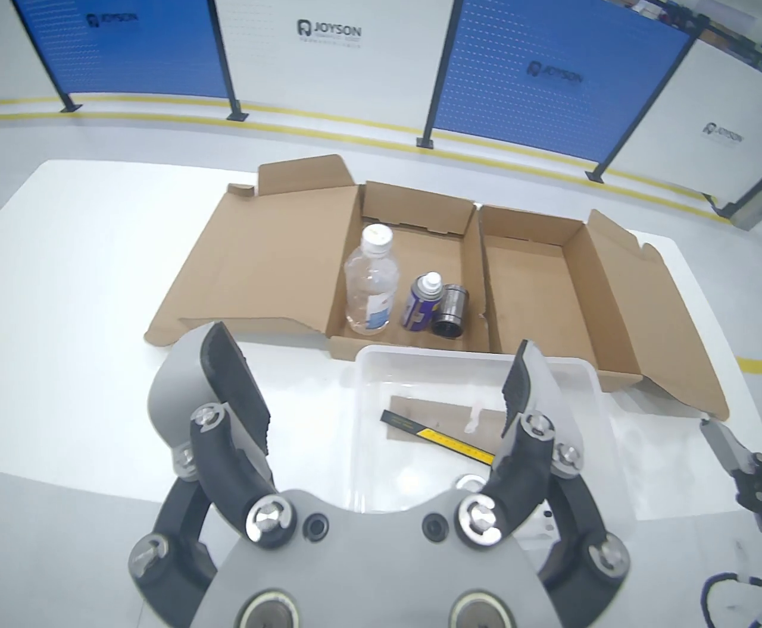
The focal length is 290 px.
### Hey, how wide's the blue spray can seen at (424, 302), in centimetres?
~4.3 cm

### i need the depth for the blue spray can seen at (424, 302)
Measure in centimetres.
~38.0 cm

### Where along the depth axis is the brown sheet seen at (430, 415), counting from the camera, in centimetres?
~39.3 cm

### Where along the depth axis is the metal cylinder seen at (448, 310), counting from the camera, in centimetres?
~42.2 cm

